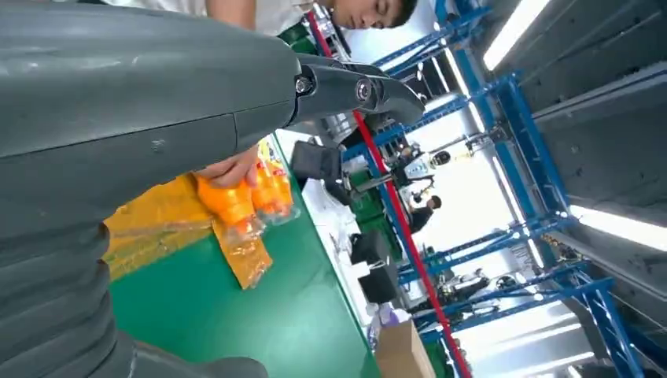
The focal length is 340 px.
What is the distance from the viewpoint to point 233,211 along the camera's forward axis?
1.762ft

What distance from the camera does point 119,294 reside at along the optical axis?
1.153ft

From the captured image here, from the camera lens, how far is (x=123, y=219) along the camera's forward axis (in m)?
0.393

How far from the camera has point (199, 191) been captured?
52.7 cm
